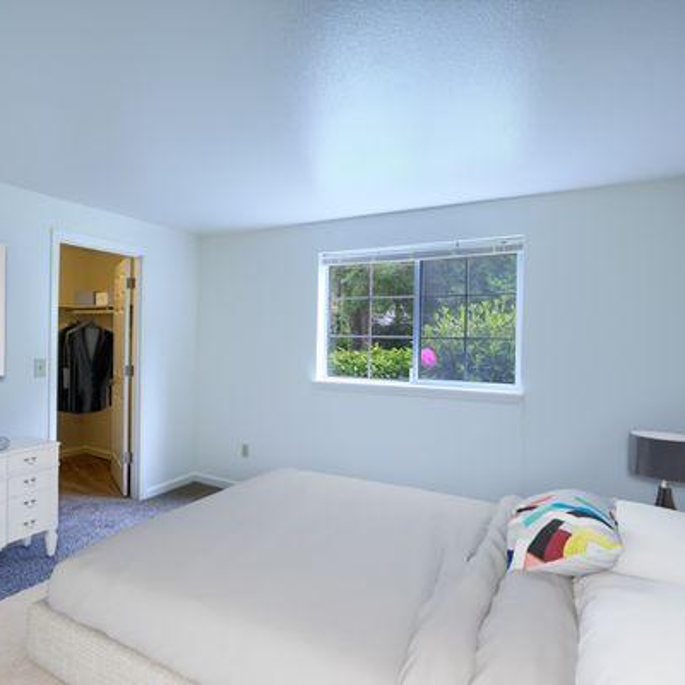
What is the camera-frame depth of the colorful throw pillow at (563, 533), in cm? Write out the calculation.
Edges: (505, 536), (620, 536)
Physical size across the line of sight ~ 40.0 cm
Apparent size = 620 - 505 = 115 px
Focal length ~ 500 px
Distance = focal length * physical size / apparent size = 500 * 40.0 / 115 = 173.9 cm
